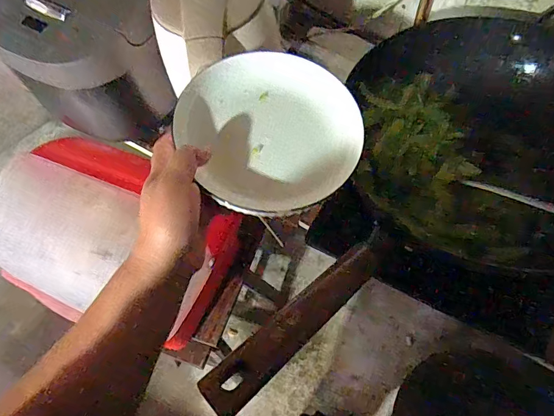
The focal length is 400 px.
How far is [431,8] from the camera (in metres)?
0.619

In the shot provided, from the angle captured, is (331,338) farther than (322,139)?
Yes

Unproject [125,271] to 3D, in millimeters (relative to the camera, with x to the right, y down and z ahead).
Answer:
(-119, 49, 311)

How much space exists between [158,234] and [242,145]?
0.125 m

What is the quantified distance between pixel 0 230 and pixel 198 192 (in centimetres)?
53.7

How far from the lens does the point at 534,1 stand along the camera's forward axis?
0.535 meters

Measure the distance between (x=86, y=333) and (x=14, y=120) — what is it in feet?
5.923

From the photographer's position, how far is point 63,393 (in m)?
0.279

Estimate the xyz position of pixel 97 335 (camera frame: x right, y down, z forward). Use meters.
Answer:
(-0.136, 0.096, 0.300)

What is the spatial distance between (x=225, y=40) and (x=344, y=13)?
1.153ft

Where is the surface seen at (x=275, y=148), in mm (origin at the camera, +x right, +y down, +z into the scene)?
(-1, -58, 385)

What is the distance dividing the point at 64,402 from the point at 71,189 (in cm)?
45.8

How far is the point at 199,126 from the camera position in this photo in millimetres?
375

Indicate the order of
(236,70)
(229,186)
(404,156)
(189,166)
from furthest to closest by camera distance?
(404,156) > (236,70) > (229,186) > (189,166)

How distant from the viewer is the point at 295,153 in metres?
0.381

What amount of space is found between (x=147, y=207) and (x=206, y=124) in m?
0.110

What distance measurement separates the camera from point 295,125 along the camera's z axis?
0.395 meters

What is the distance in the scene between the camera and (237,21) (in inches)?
16.75

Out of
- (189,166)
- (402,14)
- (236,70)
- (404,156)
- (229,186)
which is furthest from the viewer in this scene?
(402,14)

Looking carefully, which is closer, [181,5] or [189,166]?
[189,166]

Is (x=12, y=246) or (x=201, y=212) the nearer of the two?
(x=201, y=212)

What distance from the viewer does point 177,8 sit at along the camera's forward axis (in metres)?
0.434

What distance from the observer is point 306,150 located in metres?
0.381
